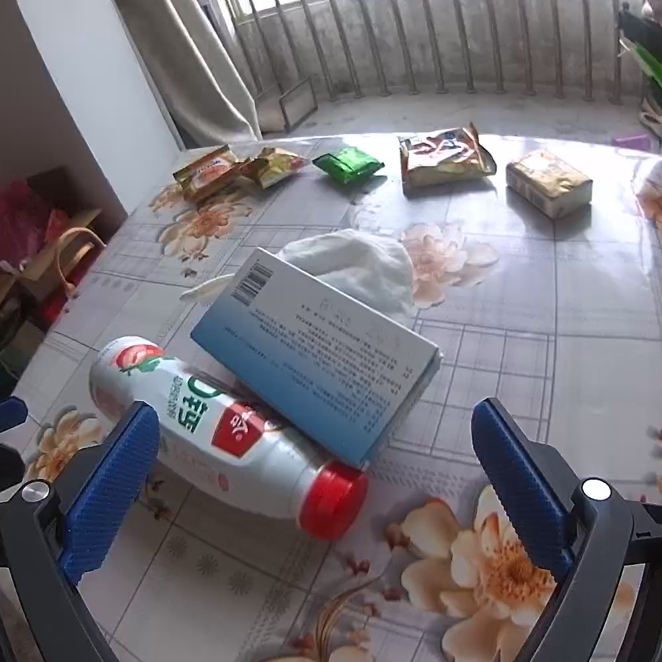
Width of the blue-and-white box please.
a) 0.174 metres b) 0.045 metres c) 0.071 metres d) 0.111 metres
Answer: c
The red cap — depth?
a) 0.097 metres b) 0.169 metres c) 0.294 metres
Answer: b
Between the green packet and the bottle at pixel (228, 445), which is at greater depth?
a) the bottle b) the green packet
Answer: b
